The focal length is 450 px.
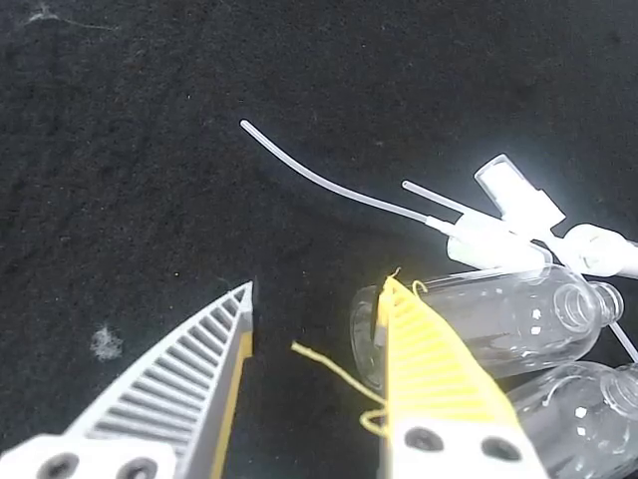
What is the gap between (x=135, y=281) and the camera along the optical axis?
0.180 m

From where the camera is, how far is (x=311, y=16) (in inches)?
10.00

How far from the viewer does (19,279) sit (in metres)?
0.172

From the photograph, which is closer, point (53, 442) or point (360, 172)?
point (53, 442)

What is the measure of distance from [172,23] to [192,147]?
0.245 ft

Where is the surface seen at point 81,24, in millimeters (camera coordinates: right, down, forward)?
(-111, -102, 223)

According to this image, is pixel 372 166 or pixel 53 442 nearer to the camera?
pixel 53 442

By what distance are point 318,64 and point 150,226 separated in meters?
0.123

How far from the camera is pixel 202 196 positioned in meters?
0.200

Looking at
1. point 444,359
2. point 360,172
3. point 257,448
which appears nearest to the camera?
point 444,359

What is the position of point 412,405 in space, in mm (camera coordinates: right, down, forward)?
(21, 35, 92)

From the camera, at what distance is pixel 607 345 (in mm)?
211

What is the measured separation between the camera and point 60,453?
0.069 metres

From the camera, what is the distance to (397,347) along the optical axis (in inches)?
4.43

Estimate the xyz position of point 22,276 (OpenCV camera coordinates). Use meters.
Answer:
(-0.108, 0.017, 0.173)

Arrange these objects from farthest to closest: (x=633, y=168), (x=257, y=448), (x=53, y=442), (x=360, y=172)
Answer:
(x=633, y=168)
(x=360, y=172)
(x=257, y=448)
(x=53, y=442)

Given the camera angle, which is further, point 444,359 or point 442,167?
point 442,167

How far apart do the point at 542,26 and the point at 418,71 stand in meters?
0.104

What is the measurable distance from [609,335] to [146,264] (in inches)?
8.33

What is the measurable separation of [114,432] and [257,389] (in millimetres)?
98

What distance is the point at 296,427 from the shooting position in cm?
17.1

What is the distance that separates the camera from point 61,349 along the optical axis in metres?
0.166

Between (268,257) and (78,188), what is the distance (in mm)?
85
